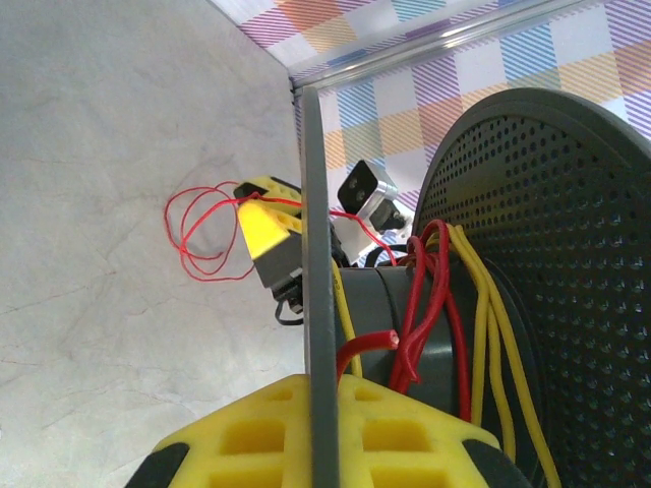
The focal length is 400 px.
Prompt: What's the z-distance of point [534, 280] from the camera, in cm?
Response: Depth: 11.9 centimetres.

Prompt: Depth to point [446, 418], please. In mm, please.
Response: Depth: 70 millimetres.

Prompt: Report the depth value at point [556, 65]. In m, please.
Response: It's roughly 0.754 metres from the lens.

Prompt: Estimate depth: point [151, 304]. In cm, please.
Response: About 44.0 centimetres from the camera.

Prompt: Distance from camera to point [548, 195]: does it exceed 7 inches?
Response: No.

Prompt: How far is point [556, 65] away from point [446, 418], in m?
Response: It comes to 0.890 metres.

